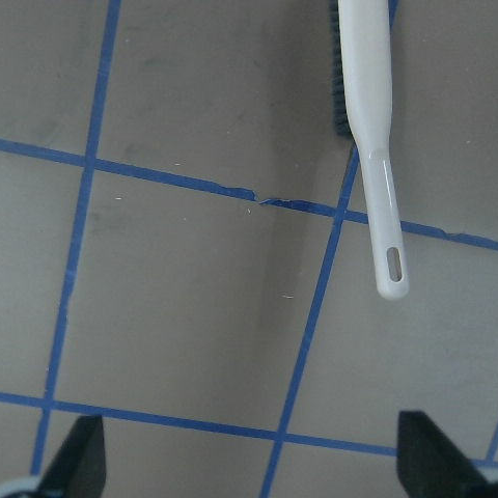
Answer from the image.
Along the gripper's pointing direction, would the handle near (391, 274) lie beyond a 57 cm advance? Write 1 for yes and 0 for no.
0
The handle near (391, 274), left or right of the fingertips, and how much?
right by 14 cm
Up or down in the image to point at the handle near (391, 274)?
up
